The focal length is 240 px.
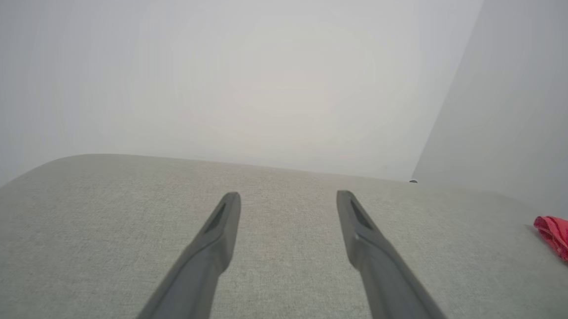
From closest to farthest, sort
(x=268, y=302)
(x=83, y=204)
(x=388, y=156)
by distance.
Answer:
(x=268, y=302) < (x=83, y=204) < (x=388, y=156)

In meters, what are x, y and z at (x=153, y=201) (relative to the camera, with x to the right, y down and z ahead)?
(-0.183, 0.058, 0.343)

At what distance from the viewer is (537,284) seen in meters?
0.276

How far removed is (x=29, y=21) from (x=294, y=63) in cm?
59.4

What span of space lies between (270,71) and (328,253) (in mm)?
475

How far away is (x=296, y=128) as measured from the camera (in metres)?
0.680

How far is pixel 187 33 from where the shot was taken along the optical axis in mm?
552

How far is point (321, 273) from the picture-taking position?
0.261 meters

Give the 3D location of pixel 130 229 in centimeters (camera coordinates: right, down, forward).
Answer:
(-18.1, 8.3, 28.6)

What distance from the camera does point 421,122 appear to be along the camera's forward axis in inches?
28.15

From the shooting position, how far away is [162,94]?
0.607 metres

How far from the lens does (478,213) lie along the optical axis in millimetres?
415

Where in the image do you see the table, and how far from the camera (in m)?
[100,224], 0.288 m

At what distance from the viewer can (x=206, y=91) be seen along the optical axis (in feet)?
2.019

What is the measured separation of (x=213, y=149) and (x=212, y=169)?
231mm

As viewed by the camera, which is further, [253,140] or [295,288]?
[253,140]

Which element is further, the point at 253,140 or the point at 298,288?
the point at 253,140

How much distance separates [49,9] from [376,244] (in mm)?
757
